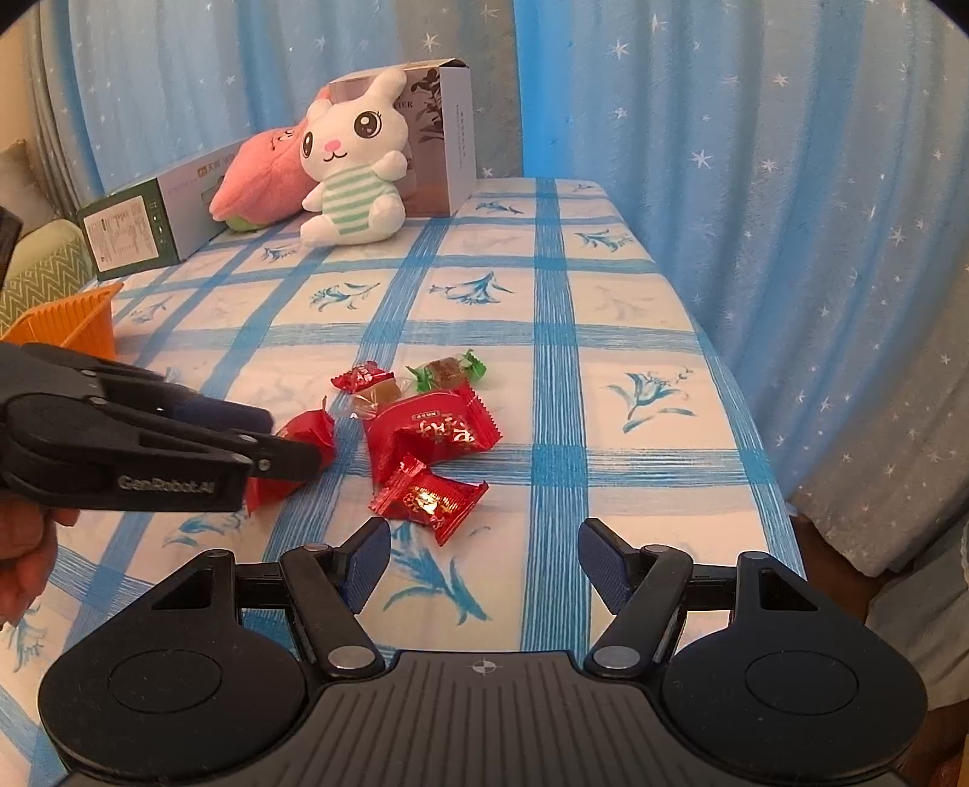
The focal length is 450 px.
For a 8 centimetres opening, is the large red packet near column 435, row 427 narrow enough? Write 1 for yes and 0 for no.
1

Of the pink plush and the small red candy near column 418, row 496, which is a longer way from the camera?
pink plush

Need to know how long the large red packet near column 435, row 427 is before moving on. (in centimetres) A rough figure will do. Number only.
6

